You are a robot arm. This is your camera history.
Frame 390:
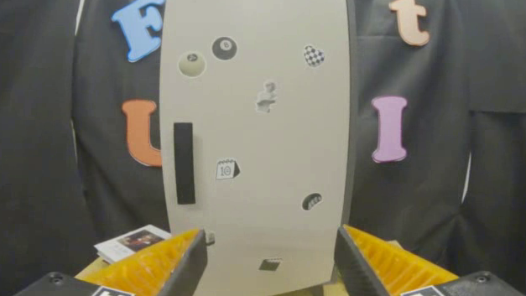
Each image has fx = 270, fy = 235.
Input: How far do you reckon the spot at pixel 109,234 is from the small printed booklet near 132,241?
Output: Approx. 0.43m
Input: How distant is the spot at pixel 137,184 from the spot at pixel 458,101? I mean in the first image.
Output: Approx. 1.47m
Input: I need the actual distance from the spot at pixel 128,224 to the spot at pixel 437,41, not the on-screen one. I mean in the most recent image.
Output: Approx. 1.70m
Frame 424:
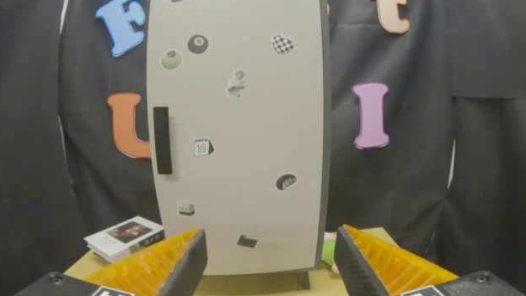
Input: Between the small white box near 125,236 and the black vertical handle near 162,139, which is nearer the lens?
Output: The black vertical handle
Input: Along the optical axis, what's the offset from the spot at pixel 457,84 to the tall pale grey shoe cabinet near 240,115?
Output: Approx. -0.46m
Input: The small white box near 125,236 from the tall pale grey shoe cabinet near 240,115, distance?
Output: Approx. 0.65m
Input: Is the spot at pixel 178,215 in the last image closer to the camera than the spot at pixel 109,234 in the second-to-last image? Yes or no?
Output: Yes
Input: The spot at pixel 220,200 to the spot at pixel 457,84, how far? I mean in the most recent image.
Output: Approx. 1.14m
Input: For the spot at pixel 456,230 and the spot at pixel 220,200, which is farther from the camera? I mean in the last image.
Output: The spot at pixel 456,230
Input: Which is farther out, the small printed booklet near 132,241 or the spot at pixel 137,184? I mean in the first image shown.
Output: The spot at pixel 137,184
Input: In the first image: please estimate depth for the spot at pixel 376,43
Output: Approx. 1.00m
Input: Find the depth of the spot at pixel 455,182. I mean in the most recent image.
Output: Approx. 1.05m
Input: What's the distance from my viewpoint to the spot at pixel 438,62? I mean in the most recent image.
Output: Approx. 0.99m
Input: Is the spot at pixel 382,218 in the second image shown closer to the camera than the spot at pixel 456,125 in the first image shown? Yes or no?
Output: No
